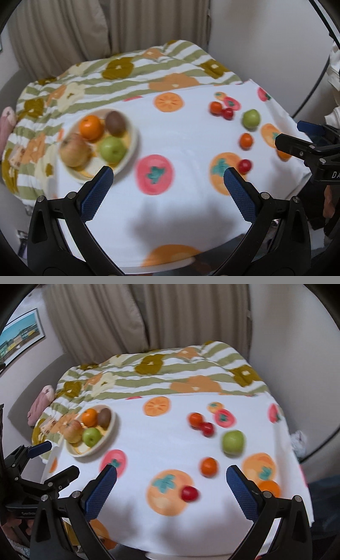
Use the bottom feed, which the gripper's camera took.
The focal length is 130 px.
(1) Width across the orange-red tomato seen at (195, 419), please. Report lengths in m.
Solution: Probably around 0.037 metres.
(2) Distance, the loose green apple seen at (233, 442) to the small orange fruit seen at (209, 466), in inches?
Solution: I'd say 2.6 inches.
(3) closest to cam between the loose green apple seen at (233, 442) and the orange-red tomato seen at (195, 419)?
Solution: The loose green apple is nearer.
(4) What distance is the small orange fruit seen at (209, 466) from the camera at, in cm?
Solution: 22.4 centimetres or so.
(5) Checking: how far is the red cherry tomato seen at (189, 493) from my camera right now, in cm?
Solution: The camera is 20.7 centimetres from the red cherry tomato seen at (189, 493).
